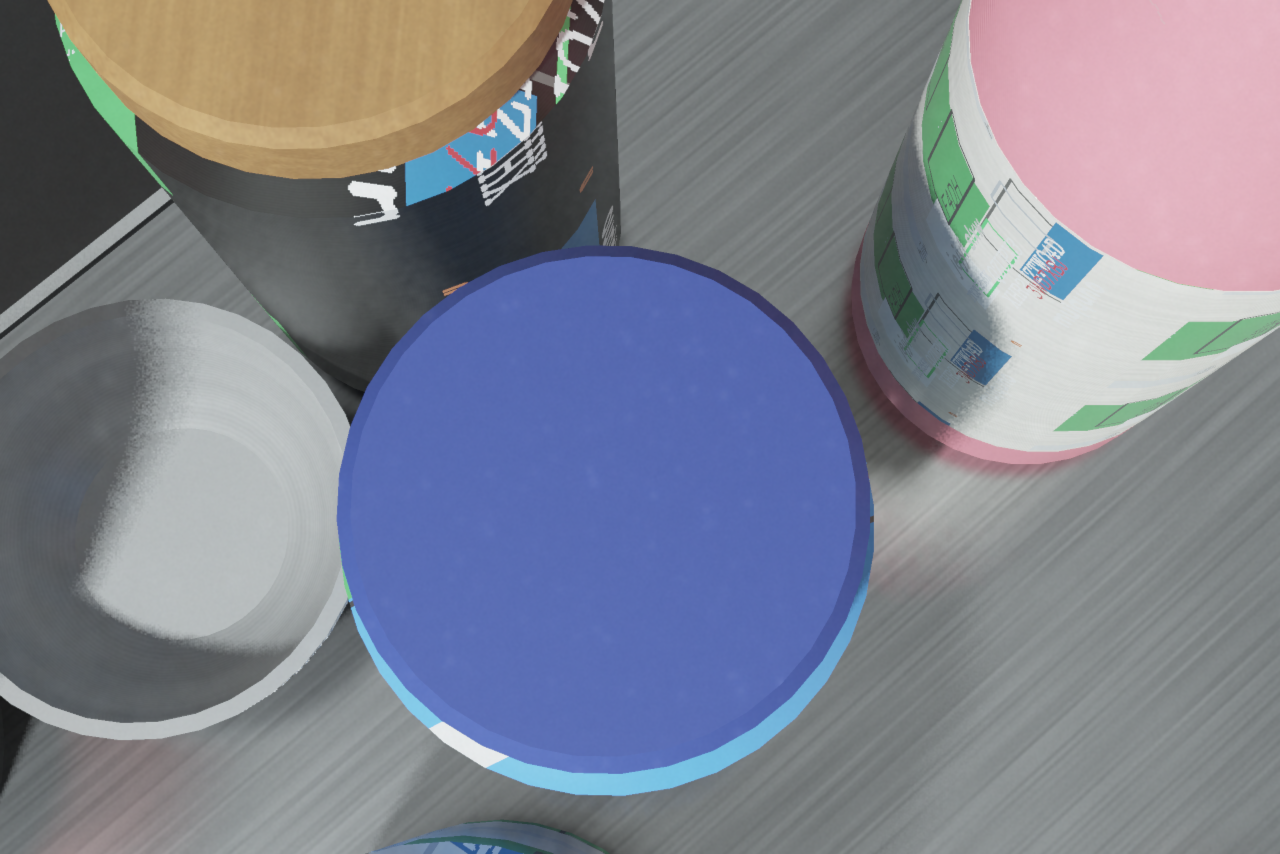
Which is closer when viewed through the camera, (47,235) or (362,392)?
(362,392)

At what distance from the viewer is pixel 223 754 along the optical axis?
1.120ft

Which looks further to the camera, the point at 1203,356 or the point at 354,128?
the point at 1203,356

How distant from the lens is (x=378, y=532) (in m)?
0.209

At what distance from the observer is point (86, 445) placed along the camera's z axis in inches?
13.63

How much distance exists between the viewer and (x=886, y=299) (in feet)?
1.044

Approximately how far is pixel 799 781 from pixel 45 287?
83.0 cm

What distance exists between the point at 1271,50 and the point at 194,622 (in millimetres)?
235

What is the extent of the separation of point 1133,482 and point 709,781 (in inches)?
4.10

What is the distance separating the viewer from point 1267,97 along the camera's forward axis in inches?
7.33

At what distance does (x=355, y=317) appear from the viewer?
282mm

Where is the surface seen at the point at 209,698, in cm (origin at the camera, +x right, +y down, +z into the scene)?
(-8.0, 5.1, 32.6)

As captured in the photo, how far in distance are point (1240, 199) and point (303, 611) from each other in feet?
0.657

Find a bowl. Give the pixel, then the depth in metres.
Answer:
(163,518), 0.346 metres

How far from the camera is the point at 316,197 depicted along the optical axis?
8.97 inches

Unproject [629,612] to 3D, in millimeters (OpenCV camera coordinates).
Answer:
(-1, 22, 207)

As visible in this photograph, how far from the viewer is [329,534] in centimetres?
33.8
